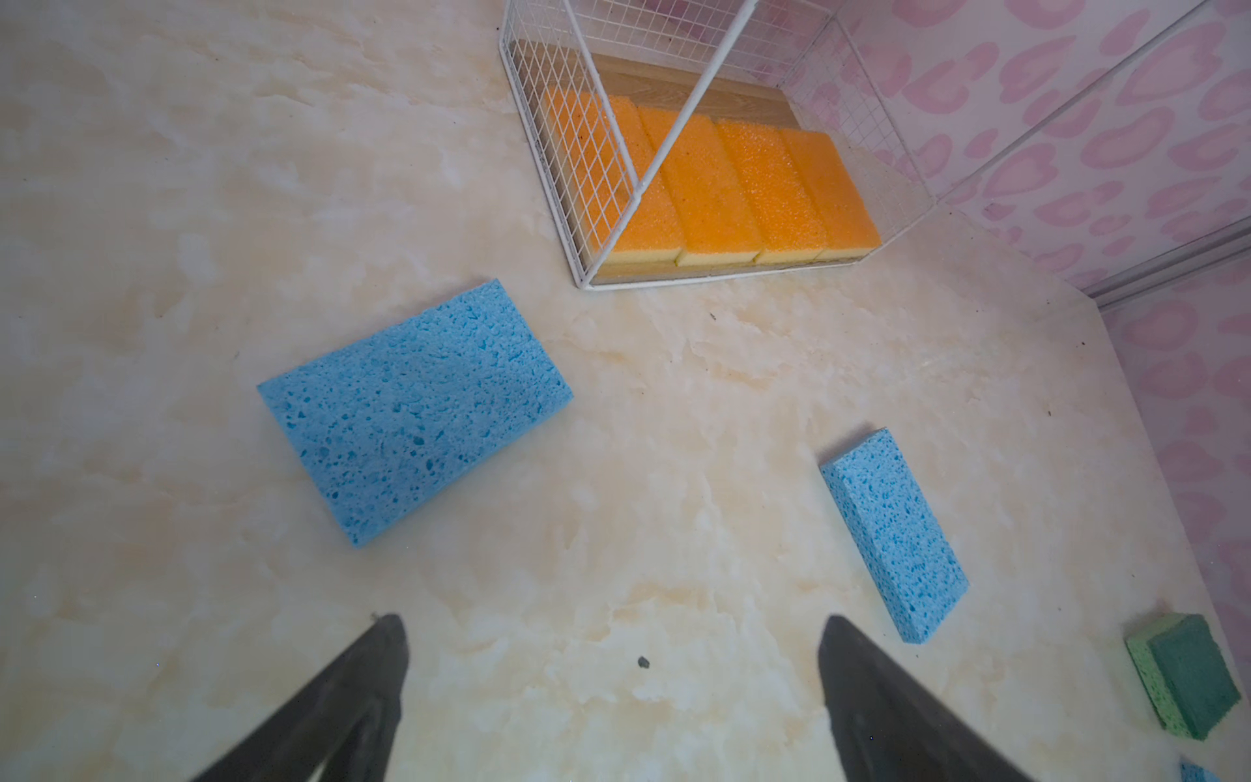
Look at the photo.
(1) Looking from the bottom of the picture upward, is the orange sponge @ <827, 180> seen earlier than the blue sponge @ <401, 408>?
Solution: No.
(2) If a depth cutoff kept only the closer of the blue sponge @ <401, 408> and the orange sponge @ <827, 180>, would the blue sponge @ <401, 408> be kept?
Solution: Yes.
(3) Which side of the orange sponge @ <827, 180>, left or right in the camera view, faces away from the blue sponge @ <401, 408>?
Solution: Right.
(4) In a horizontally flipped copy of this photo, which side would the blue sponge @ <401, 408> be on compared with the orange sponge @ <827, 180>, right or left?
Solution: Right.
